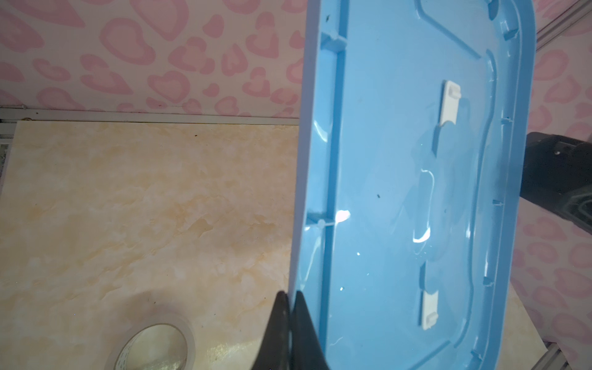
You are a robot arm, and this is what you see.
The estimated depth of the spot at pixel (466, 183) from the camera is 0.178m.
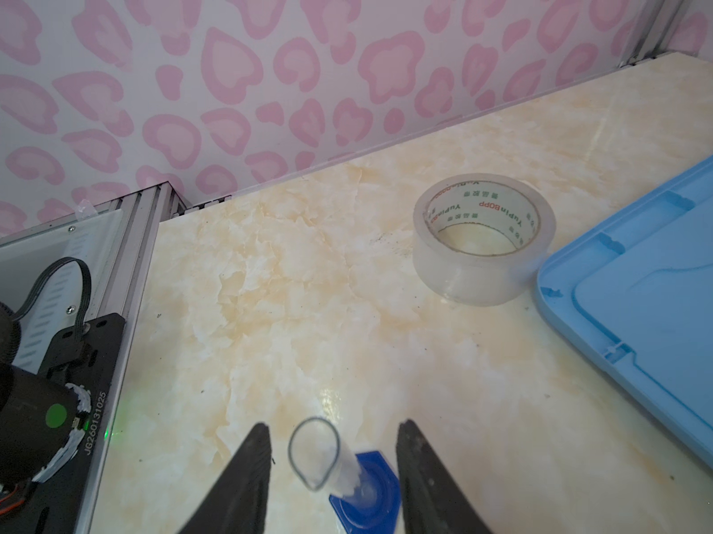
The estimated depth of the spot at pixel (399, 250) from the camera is 0.288m.
